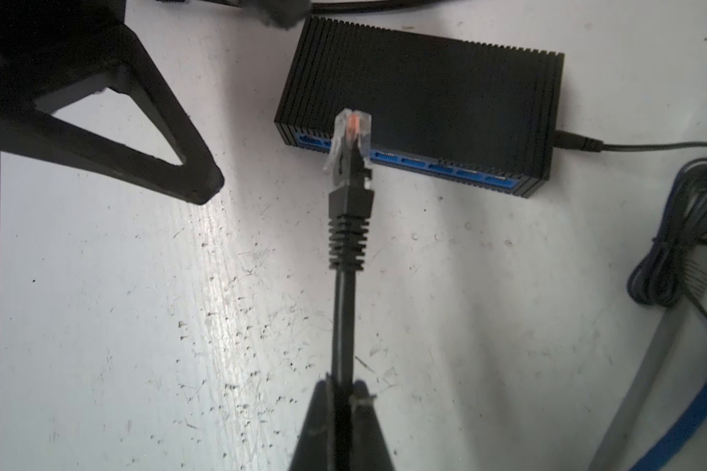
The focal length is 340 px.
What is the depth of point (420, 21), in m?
0.219
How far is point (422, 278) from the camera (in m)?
0.181
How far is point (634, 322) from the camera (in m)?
0.165
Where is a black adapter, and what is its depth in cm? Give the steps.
Pixel: (459, 102)
Endpoints: (285, 86), (554, 126)
Apparent size = sqrt((554 - 285)^2 + (126 - 86)^2) = 272 px
Physical size ≈ 13.9 cm
Depth = focal length * physical size / apparent size = 340 * 13.9 / 272 = 17.4 cm
